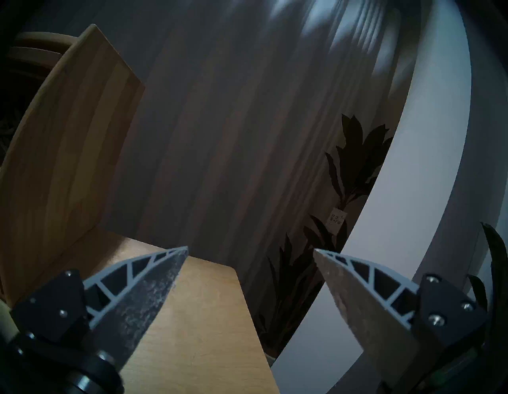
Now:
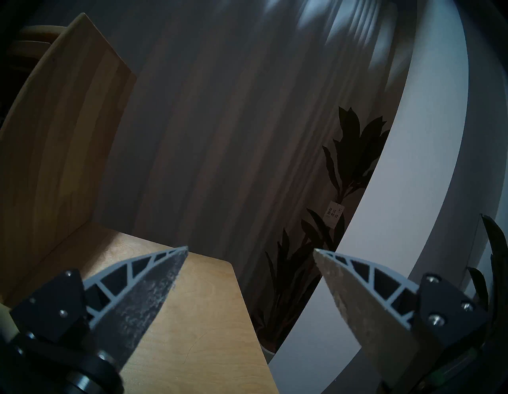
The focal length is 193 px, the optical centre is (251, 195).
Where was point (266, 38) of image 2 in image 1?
[270, 46]
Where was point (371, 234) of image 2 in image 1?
[373, 241]
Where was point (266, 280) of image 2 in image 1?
[269, 286]
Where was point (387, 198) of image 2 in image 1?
[388, 206]
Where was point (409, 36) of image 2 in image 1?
[412, 43]
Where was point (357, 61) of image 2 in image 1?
[361, 69]
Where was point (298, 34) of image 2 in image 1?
[302, 42]
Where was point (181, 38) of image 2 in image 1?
[187, 46]
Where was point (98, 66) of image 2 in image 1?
[108, 77]
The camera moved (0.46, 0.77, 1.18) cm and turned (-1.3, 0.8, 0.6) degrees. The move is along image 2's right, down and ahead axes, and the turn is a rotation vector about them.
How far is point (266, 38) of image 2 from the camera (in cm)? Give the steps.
Same point in image 1: (270, 46)
Lens distortion: too large to triangulate
Depth ≈ 99.3 cm
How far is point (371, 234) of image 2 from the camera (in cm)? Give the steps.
Same point in image 1: (373, 241)
Lens distortion: too large to triangulate
Depth ≈ 46.3 cm
